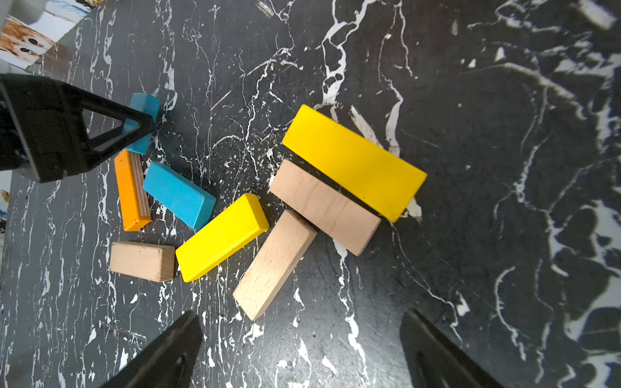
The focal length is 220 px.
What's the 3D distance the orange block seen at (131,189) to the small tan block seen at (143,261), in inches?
3.0 inches.
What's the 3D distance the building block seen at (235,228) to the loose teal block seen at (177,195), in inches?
3.0 inches.
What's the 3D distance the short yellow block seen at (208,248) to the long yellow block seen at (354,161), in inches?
5.3 inches.
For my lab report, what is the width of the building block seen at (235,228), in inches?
1.3 inches.
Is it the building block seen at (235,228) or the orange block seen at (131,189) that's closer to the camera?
The building block.
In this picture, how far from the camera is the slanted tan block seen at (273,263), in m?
0.153 metres.
